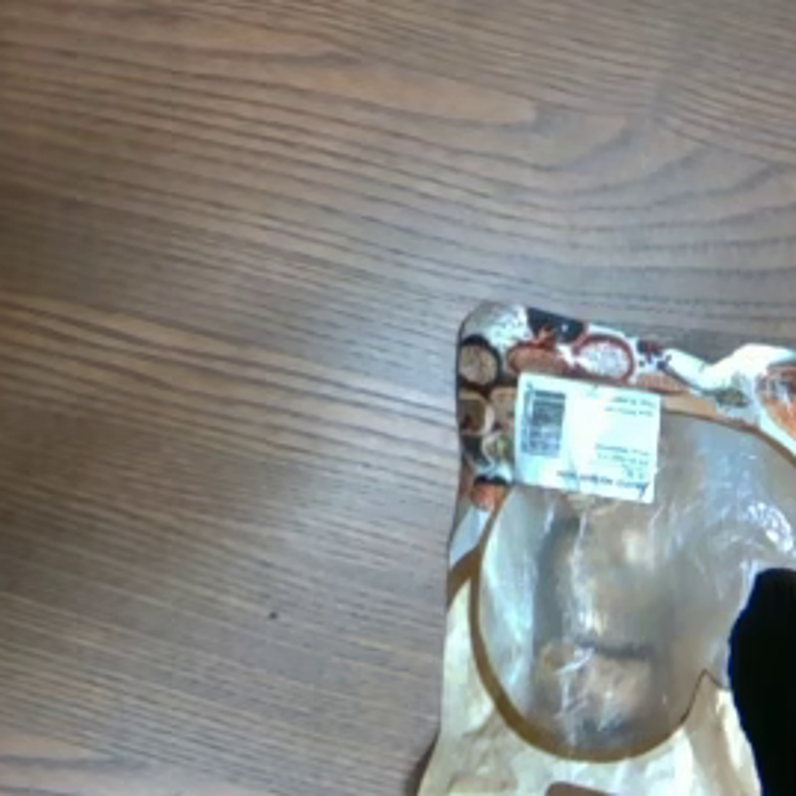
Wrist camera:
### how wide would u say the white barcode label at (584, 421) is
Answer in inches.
~1.9 inches

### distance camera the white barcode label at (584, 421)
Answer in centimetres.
~33.9 centimetres

